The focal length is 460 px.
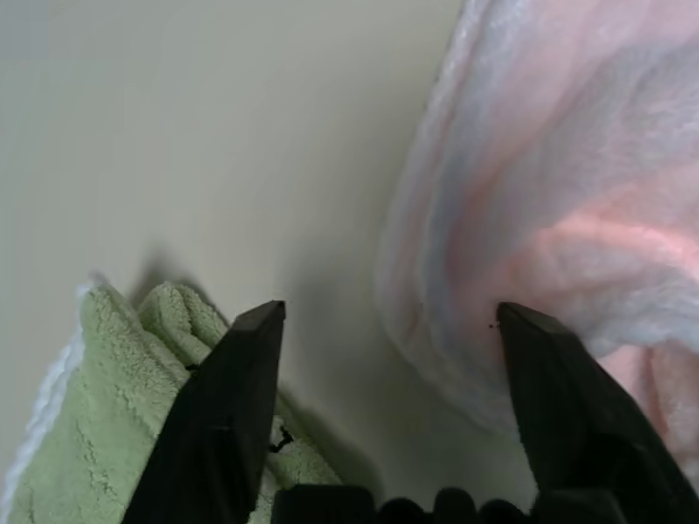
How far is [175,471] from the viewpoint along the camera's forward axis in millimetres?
72

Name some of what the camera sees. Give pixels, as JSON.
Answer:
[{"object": "green towel", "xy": [92, 454]}]

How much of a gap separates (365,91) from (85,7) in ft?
0.530

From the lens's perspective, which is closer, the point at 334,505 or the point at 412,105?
the point at 334,505

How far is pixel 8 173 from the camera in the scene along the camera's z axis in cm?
25.7

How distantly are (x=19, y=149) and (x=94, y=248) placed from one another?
0.080m

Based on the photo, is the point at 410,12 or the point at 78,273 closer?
the point at 410,12

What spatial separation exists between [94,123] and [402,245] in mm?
172

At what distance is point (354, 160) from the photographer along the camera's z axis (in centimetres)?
17.4

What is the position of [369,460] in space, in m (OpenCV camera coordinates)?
(0.008, 0.075, 0.172)

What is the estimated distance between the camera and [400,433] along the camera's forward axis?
0.551ft

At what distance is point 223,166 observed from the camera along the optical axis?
198 millimetres

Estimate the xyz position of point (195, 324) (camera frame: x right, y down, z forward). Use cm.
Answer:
(-6.0, 2.5, 18.0)

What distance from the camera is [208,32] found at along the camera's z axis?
7.88 inches

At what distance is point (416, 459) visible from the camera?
0.165 metres

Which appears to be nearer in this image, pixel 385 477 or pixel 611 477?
pixel 611 477

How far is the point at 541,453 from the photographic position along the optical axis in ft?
0.334

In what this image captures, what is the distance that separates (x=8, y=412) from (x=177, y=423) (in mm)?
247
